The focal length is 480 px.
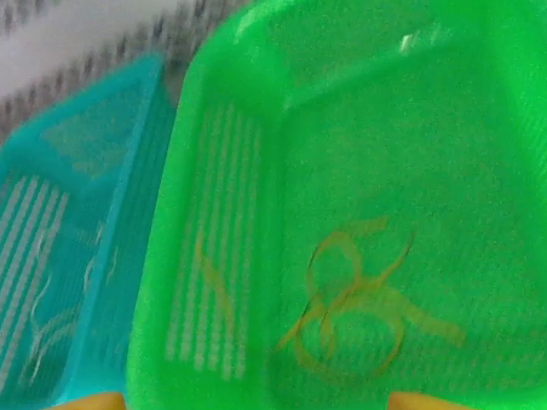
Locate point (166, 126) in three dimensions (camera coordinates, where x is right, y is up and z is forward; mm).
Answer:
(-101, 73, 449)

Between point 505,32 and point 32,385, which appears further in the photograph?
point 32,385

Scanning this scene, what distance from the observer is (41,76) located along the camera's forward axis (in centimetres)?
61.6

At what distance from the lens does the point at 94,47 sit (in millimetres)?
565

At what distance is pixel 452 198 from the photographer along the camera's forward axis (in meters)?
0.328

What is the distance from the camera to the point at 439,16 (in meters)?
0.394

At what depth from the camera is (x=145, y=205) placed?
0.393 meters

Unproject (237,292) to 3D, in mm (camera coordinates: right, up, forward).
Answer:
(-27, -64, 347)

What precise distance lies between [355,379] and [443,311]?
0.225 feet

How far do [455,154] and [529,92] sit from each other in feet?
0.209

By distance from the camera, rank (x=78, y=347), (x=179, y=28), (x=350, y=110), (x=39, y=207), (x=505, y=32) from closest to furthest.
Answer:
(x=78, y=347) < (x=505, y=32) < (x=350, y=110) < (x=179, y=28) < (x=39, y=207)

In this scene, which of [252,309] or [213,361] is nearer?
[213,361]

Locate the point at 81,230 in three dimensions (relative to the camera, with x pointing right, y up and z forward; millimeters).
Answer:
(-226, -30, 551)

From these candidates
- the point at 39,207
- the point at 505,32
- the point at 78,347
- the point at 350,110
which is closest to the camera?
the point at 78,347

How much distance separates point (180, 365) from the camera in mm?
284

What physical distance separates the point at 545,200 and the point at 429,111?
0.125m

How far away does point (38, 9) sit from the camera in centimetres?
52.9

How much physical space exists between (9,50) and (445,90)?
0.513m

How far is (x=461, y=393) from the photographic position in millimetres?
259

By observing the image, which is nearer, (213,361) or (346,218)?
(213,361)

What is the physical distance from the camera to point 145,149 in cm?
40.2

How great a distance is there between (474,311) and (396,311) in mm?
47

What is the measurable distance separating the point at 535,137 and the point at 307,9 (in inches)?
8.31
